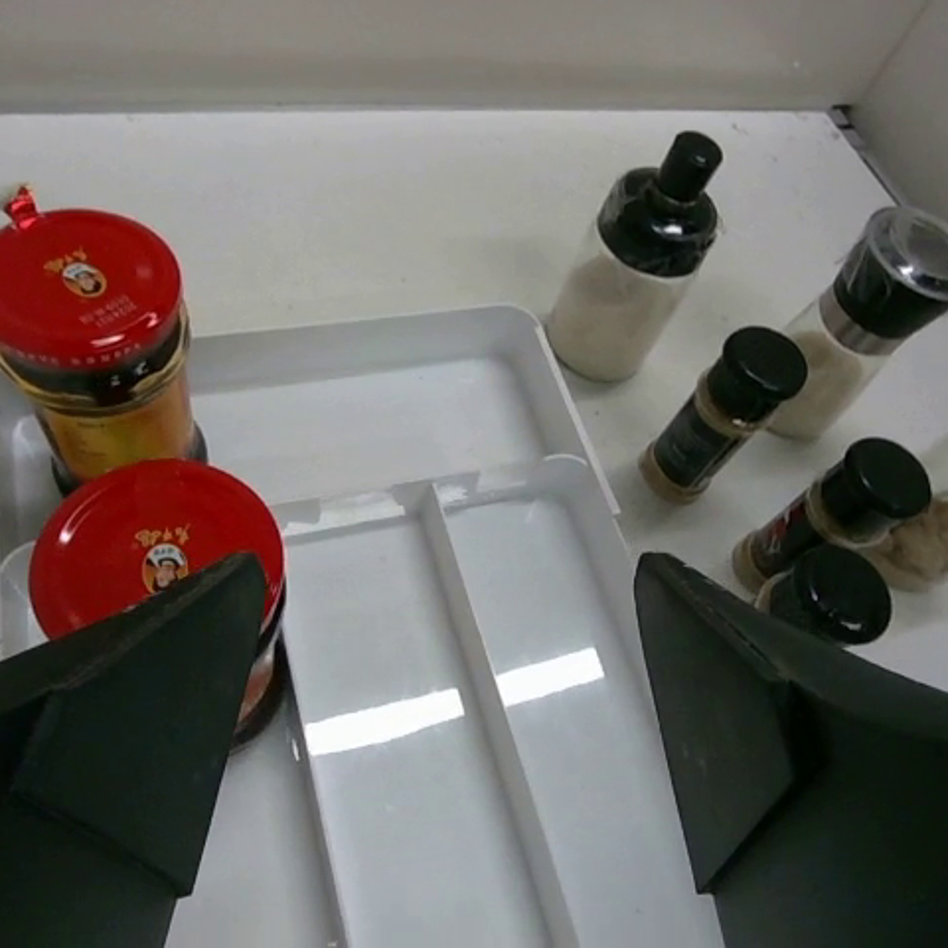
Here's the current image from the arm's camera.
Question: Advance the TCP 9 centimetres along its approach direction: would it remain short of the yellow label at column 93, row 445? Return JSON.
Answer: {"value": true}

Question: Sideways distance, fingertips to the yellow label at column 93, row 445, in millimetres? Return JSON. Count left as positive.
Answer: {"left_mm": 137}

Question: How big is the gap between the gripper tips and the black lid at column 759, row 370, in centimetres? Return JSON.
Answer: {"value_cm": 24.9}

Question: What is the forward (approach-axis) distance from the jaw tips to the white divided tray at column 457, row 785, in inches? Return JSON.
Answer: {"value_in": 1.1}

